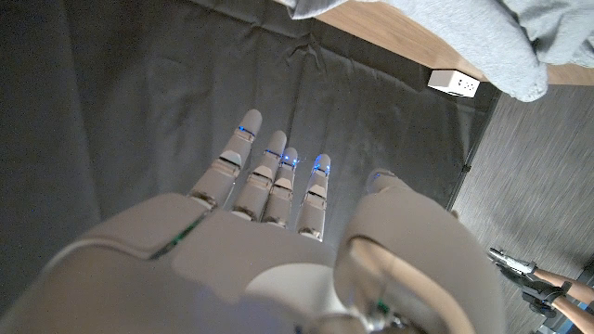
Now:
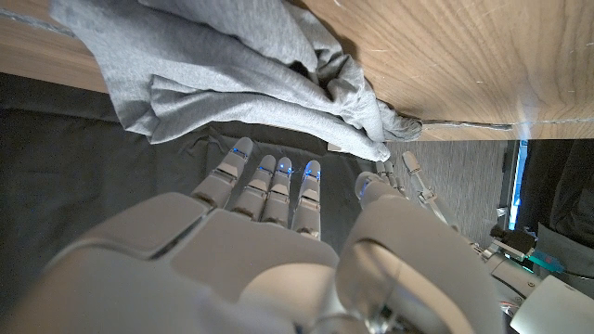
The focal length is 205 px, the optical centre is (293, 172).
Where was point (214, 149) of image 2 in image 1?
[311, 63]
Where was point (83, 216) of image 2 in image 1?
[197, 109]
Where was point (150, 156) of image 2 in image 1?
[253, 59]
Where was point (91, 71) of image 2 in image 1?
out of view
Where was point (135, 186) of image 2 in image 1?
[239, 89]
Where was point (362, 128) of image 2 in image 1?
[536, 40]
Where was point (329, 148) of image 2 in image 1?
[430, 83]
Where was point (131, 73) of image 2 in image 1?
out of view
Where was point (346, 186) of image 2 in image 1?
[438, 137]
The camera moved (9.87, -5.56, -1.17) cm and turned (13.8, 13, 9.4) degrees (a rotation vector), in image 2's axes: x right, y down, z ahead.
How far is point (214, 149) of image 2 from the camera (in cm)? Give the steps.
Match in image 1: (311, 63)
Lens distortion: small, but non-square pixels can throw off triangulation
Depth by eye: about 50.9 cm
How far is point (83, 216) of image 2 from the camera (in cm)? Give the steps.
Match in image 1: (197, 109)
Lens distortion: small
Corrected for the turn = (197, 109) rotated by (-13.8, -13, -9.4) degrees = (131, 177)
Disparity in x = 131 - 83 = 48 px
Pixels from centre = 131 - 293 = -162 px
Depth = (focal length * move right - pixels from centre * move ahead) / disparity = (205 * 9.87 - (-162) * (-1.17)) / 48 = (2023.35 - 189.54) / 48 = 1833.81 / 48 = 38.2 cm
